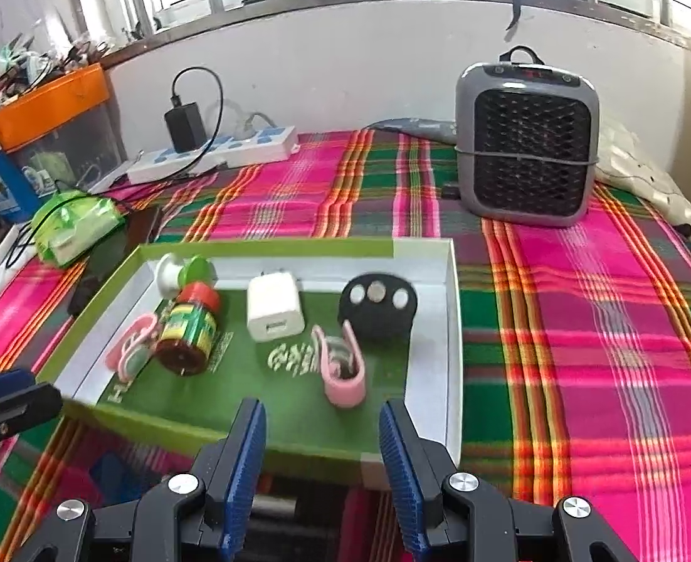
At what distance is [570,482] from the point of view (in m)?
0.140

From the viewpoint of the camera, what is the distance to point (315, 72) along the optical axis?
0.512 m

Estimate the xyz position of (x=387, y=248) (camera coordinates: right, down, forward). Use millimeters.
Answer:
(27, -21, 245)

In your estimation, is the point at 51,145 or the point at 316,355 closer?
the point at 316,355

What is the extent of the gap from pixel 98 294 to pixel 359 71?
453 millimetres

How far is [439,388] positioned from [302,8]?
0.532 m

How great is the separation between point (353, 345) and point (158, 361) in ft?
0.425

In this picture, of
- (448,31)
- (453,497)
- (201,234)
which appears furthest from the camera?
(448,31)

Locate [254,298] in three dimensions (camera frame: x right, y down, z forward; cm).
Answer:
(-5.6, 1.1, 23.3)

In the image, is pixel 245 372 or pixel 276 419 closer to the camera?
pixel 276 419

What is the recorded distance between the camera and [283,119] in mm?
567

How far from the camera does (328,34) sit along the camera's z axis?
47.3 cm

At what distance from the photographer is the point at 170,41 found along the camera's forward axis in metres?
0.506

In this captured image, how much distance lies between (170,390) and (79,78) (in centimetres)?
58.5

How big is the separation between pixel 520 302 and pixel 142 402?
0.245m

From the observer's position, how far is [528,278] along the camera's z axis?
0.252 meters

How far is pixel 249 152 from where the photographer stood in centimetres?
46.9

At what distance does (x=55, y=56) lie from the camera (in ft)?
1.407

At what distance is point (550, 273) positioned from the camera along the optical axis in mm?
251

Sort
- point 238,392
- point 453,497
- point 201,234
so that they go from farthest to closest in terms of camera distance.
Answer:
point 201,234 > point 238,392 > point 453,497

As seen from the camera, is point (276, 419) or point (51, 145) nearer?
point (276, 419)

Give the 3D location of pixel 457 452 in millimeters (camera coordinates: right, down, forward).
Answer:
(44, 64, 132)

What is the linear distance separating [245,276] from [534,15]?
50.5 centimetres
